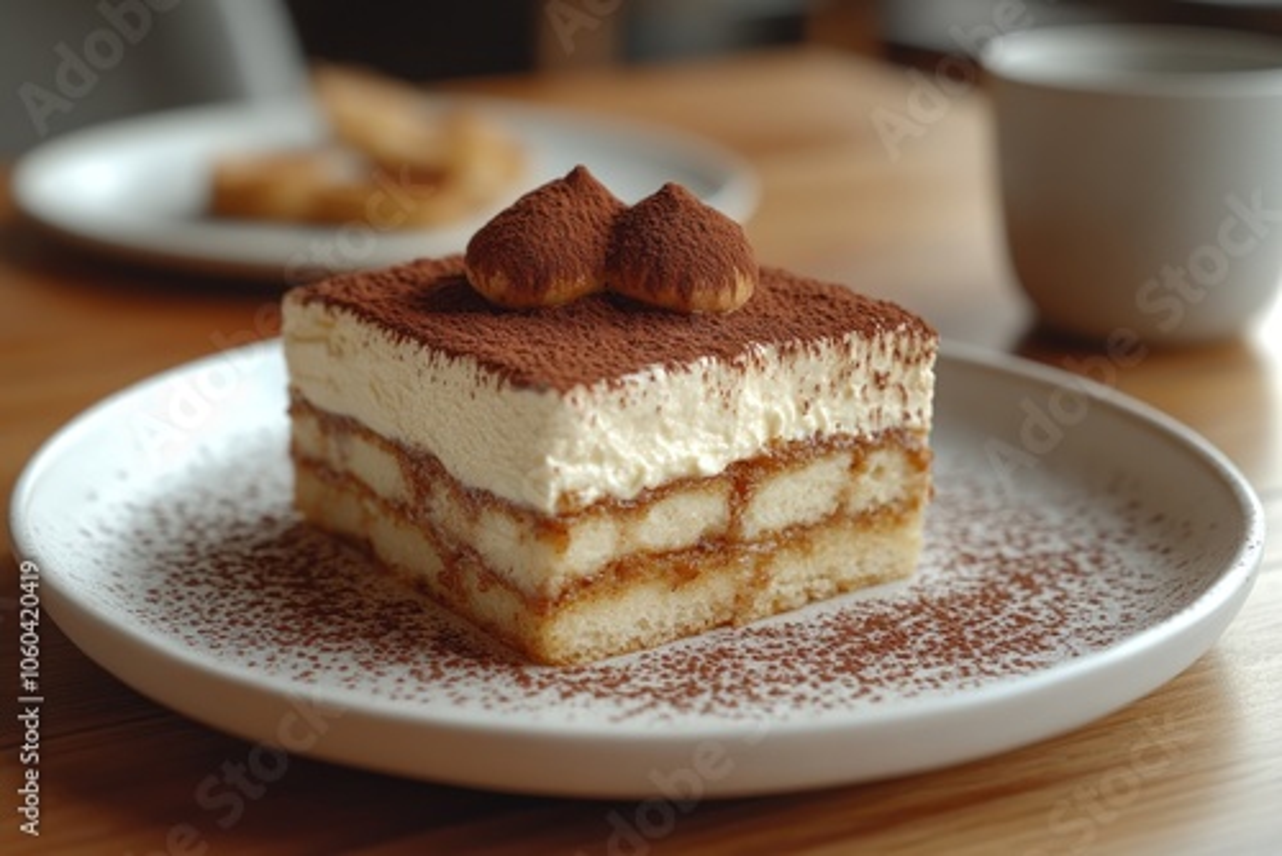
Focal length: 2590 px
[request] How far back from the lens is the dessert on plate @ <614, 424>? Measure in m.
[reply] Roughly 0.405 metres
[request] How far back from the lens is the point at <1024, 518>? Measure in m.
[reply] Roughly 0.468 metres
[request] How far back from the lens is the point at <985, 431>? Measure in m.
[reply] Roughly 0.505 metres
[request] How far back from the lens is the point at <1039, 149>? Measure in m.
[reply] Roughly 0.558 metres
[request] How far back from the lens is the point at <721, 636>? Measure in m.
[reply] Roughly 0.424 metres
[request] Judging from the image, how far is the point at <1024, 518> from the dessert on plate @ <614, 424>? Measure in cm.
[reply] Roughly 9.8 centimetres
